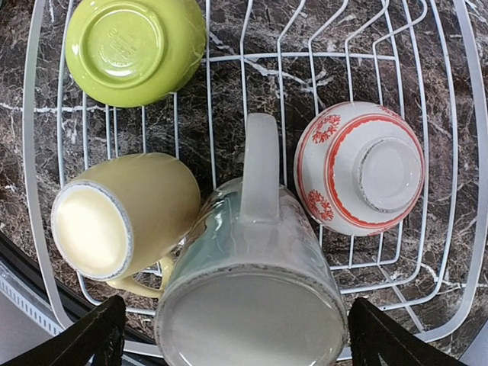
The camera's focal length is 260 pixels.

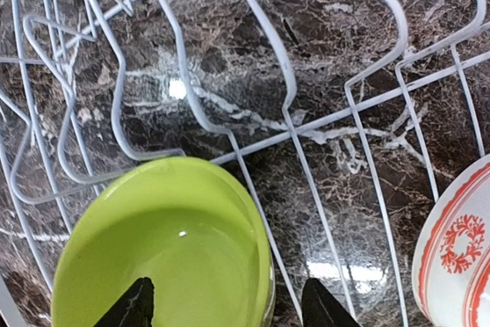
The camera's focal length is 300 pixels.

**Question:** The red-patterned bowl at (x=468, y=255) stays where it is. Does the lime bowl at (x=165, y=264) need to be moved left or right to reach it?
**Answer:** right

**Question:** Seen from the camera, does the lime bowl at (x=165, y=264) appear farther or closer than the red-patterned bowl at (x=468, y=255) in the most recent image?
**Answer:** farther

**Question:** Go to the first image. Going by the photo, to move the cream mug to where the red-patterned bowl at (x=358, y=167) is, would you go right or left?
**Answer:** right

